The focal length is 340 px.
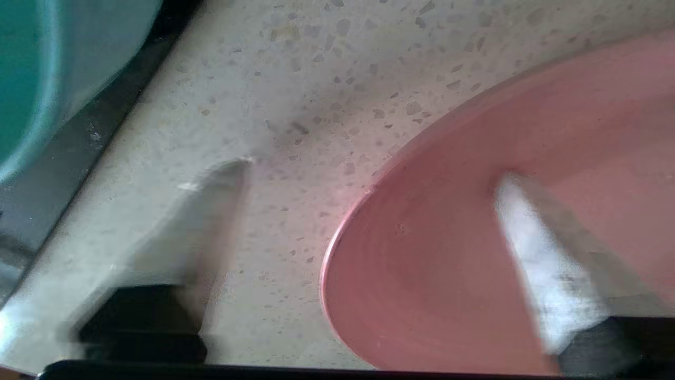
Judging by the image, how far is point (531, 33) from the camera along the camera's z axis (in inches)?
3.90

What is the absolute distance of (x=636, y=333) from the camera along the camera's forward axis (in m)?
0.07

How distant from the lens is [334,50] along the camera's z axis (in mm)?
103

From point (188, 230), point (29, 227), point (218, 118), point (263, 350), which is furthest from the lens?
point (263, 350)

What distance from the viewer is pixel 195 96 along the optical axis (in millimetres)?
115

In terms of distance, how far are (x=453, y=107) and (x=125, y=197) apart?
0.450ft

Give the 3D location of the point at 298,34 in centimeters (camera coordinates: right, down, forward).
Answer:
(-1.2, -4.7, 10.1)

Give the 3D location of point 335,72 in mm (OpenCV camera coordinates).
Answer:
(-1, -38, 107)

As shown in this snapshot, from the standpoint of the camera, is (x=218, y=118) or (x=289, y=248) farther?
(x=289, y=248)

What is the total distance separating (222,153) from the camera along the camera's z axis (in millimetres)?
129

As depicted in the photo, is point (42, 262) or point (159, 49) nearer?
point (159, 49)

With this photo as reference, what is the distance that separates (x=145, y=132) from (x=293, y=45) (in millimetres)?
66

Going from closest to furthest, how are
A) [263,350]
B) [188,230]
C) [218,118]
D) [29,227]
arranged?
1. [188,230]
2. [218,118]
3. [29,227]
4. [263,350]

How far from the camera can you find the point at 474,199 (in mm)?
131

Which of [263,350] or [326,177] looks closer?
[326,177]

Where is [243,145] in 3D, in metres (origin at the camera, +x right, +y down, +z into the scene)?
(-0.035, -0.018, 0.126)

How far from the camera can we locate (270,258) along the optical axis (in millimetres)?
166

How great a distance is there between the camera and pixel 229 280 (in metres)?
0.18

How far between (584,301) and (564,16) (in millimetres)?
78

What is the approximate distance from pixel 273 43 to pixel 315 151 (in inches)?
1.54

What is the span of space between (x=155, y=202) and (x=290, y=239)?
0.198 ft

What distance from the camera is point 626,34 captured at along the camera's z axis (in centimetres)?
9.8

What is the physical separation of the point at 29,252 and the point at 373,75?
0.634 ft
